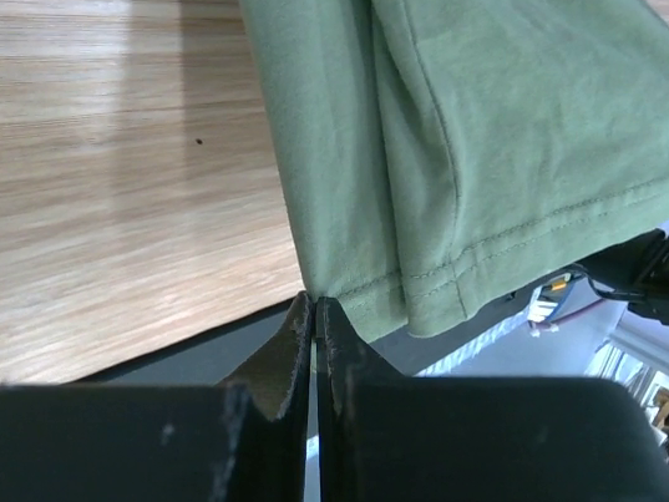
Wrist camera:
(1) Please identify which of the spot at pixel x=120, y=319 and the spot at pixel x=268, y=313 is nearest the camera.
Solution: Looks like the spot at pixel x=120, y=319.
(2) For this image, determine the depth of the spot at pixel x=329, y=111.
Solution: Roughly 15.6 cm.
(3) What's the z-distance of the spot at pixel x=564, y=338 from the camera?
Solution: I'd say 58.7 cm.
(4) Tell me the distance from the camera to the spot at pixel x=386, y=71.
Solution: The spot at pixel x=386, y=71 sits about 16.9 cm away.
